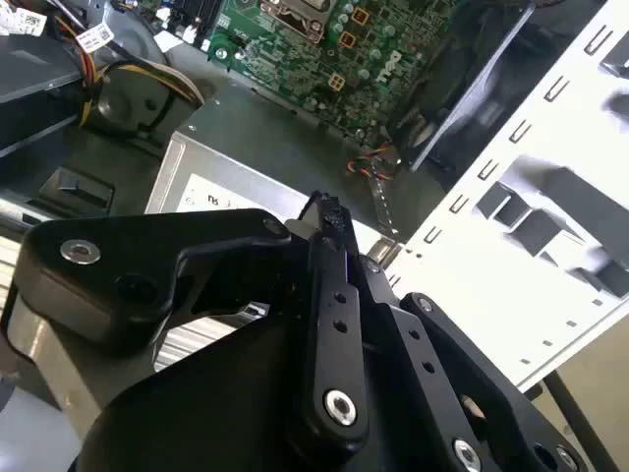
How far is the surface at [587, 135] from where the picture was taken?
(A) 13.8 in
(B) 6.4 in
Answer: A
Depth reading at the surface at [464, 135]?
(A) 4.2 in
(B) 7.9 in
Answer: B
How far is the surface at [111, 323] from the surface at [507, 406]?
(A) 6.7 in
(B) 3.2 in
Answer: B
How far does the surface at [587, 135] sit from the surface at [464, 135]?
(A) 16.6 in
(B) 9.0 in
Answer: B
